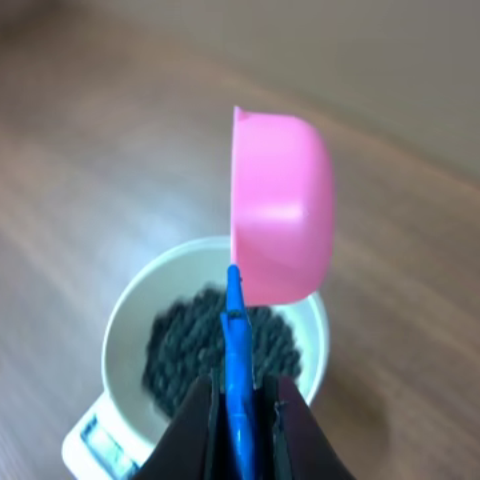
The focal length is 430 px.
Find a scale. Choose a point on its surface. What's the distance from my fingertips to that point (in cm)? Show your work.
Where the fingertips would meet: pixel (246, 398), depth ~ 9.5 cm
Scale: pixel (96, 460), depth ~ 36.8 cm
Forward = object depth - fingertip depth = 36.8 - 9.5 = 27.3 cm
Right of the fingertips ~ -12.9 cm
Down from the fingertips ~ 15.5 cm
Straight-line distance = sqrt(forward**2 + right**2 + down**2) = sqrt(27.3**2 + (-12.9)**2 + 15.5**2) = 33.9 cm
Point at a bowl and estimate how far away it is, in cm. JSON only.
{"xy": [191, 267], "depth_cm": 37.5}
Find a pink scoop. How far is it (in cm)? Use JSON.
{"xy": [283, 192], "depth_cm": 13.7}
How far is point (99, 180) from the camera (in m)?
0.559
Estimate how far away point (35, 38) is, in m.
0.762
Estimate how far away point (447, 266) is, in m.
0.426
